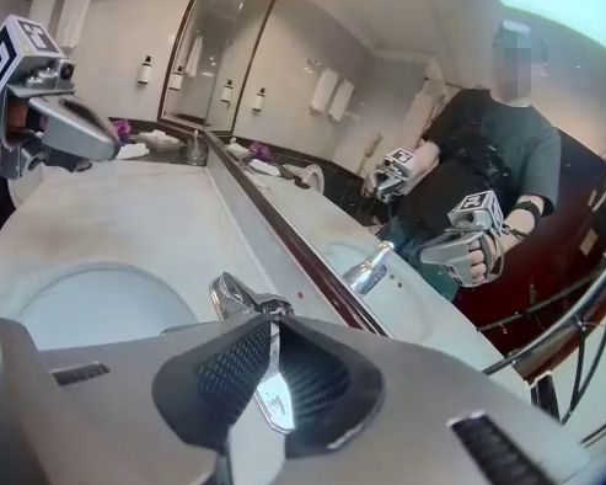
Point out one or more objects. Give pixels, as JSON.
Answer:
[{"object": "chrome lever", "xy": [277, 400]}]

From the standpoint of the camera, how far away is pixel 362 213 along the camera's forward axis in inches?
73.07

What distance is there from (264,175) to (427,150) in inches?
30.56

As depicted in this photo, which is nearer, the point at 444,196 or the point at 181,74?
the point at 444,196

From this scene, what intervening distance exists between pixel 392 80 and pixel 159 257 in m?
2.059

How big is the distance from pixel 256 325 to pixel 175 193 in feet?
1.882

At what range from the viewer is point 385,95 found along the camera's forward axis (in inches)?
52.20

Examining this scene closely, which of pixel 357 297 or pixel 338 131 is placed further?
pixel 338 131

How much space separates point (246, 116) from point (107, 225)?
1.235 m

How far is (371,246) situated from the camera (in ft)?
2.366

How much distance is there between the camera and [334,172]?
1845 millimetres

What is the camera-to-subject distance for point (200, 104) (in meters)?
0.932

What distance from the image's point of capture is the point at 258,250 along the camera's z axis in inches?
15.83

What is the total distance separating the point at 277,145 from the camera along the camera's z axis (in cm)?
143.6

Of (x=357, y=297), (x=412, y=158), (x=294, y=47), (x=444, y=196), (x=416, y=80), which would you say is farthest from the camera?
(x=416, y=80)

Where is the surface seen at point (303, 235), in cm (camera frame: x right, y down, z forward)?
(0.0, -1.1, 30.8)

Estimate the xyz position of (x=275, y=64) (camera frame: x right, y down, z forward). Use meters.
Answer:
(-0.155, -1.249, 0.960)

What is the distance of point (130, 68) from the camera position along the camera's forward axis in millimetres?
485
